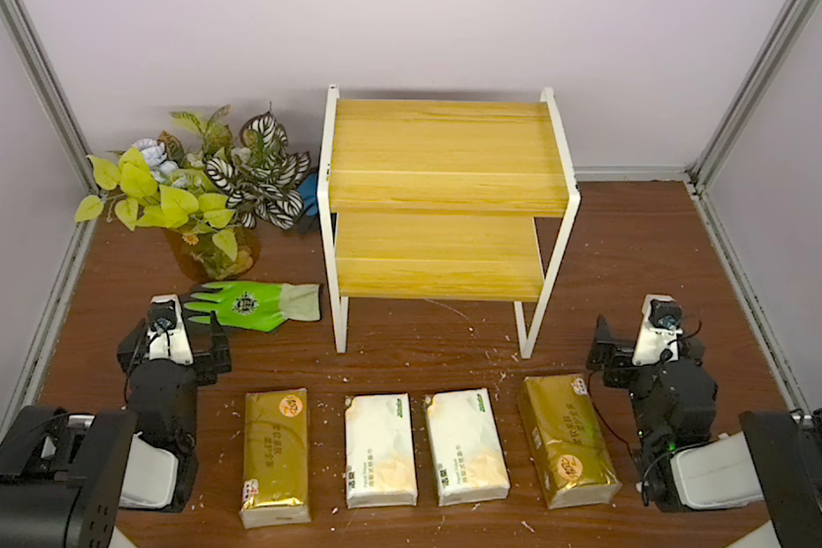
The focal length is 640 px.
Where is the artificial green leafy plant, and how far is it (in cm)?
(207, 174), 84.5 cm
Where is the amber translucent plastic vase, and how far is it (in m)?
(203, 253), 1.029 m
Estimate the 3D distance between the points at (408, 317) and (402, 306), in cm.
2.1
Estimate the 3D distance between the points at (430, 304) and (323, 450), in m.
0.295
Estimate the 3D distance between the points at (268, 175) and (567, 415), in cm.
52.4
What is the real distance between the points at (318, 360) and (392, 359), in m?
0.115
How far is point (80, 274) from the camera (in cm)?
111.9
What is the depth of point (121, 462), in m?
0.517
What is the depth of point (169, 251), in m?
1.056
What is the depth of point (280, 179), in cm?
92.8
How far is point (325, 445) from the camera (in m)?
0.902
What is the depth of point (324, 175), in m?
0.738
